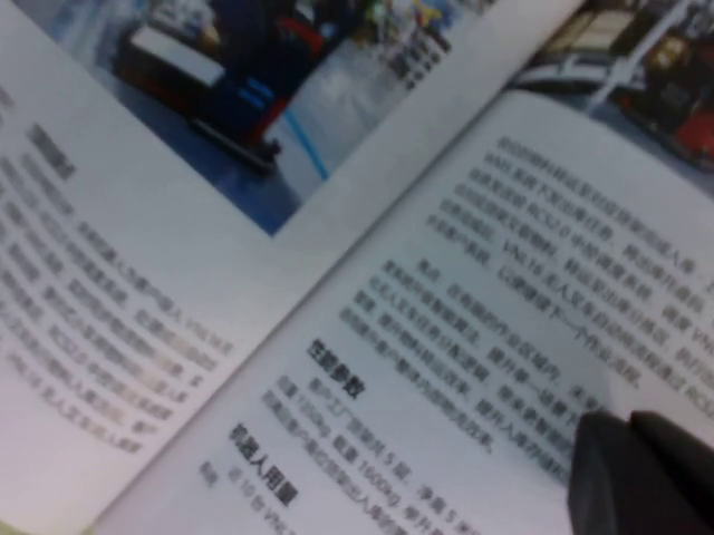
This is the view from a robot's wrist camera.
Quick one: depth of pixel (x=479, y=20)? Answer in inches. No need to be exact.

7 inches

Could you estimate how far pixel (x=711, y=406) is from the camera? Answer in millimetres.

128 millimetres

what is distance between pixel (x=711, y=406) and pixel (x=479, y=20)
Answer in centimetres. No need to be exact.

10 centimetres

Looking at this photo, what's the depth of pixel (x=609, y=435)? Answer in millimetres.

105 millimetres

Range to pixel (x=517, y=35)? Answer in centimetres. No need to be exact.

17 centimetres

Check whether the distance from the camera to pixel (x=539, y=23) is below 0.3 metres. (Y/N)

Y

